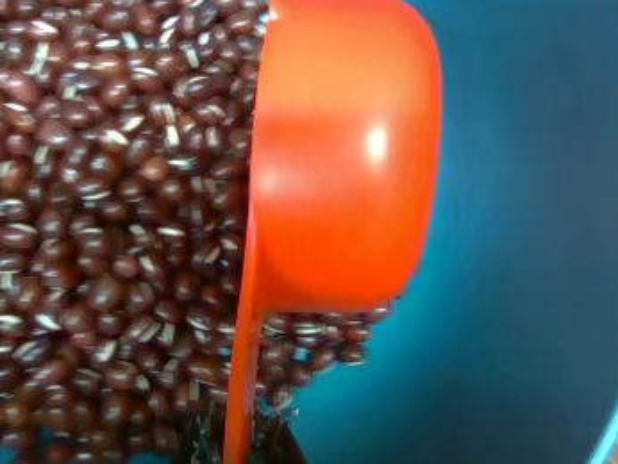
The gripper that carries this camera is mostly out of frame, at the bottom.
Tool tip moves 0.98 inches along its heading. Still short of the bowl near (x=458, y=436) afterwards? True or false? False
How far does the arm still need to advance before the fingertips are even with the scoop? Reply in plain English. Estimated 0.6 inches.
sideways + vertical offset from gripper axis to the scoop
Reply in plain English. Move the gripper 0.6 inches to the right and 2.0 inches up.
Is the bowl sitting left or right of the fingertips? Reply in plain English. right
